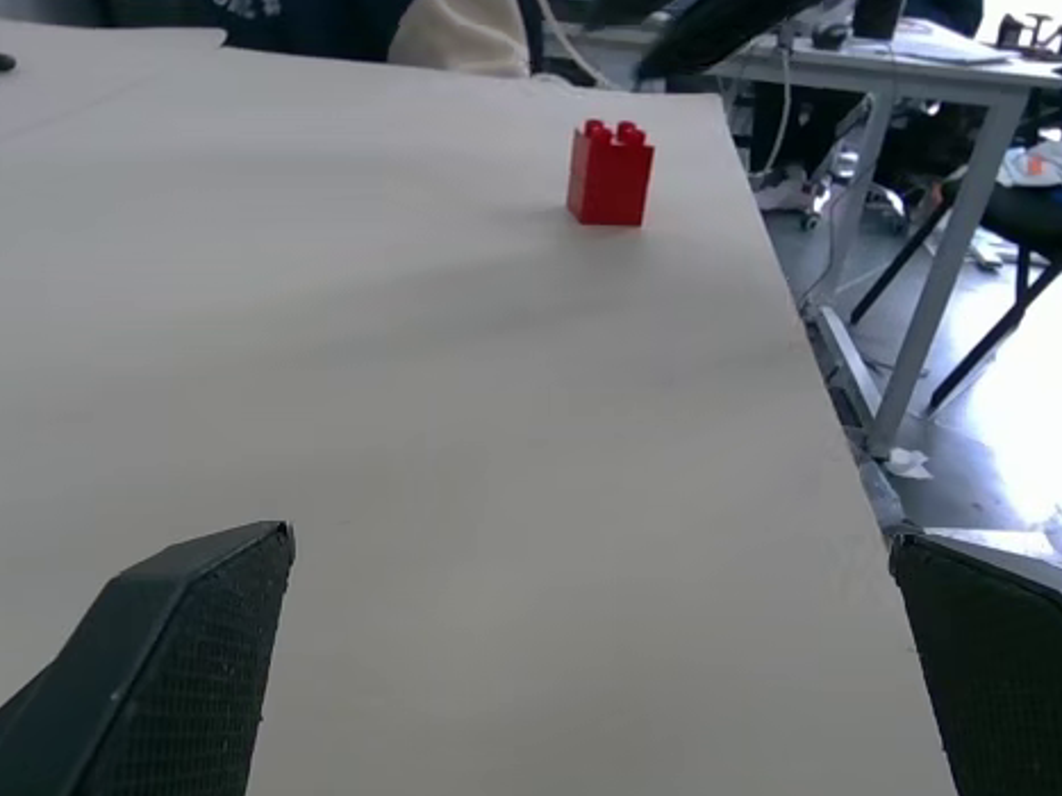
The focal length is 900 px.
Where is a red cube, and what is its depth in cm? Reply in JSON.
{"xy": [610, 158], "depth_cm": 41.5}
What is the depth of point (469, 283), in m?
0.359
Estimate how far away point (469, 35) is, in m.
0.850
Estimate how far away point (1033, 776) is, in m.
0.075
